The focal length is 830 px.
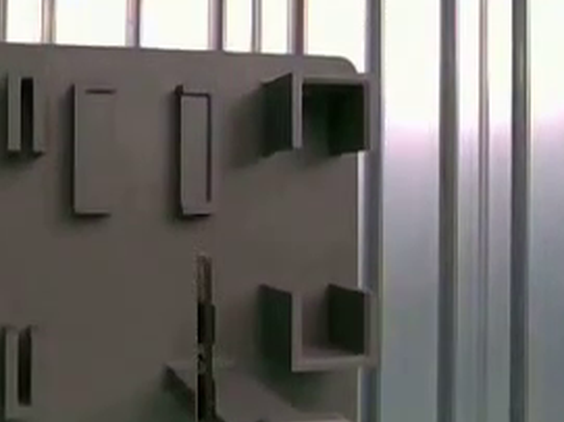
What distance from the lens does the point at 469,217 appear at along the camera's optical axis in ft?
1.391

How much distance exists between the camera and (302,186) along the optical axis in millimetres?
390

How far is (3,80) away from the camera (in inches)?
13.53

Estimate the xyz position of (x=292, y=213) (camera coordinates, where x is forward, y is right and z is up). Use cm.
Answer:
(38.8, 0.4, -0.1)

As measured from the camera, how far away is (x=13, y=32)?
350 millimetres

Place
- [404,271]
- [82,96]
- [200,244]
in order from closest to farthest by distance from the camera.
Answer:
[82,96], [200,244], [404,271]

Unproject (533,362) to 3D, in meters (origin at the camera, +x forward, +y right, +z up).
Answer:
(0.435, 0.124, -0.075)

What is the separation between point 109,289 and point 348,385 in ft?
0.402

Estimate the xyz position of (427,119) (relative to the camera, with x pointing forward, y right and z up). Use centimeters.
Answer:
(41.7, 7.0, 4.5)

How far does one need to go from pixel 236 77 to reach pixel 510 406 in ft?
0.701

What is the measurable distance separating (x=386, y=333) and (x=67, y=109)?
186 millimetres

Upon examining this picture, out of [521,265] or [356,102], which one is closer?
[356,102]

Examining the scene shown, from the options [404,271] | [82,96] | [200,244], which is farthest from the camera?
[404,271]

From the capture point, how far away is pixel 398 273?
412 millimetres

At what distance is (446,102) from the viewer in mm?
422

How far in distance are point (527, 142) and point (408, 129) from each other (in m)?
0.065

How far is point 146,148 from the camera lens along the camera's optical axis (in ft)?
1.199

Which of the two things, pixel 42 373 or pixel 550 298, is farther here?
pixel 550 298

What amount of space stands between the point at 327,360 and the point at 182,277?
74 mm

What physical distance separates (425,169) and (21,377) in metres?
0.215

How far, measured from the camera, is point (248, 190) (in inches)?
15.02

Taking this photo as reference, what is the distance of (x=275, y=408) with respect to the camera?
1.259 feet

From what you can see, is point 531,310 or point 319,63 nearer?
point 319,63
